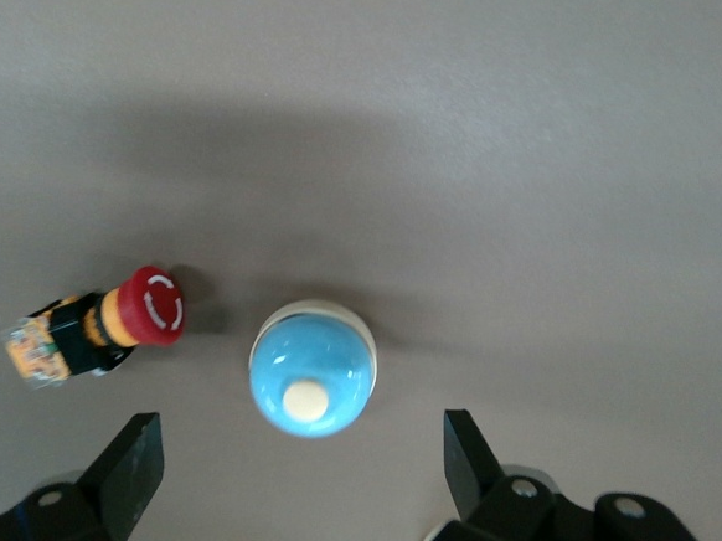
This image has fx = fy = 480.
Input: the bell at pixel <313, 369> less than 100 mm from the end effector fingertips
True or false?
Output: True.
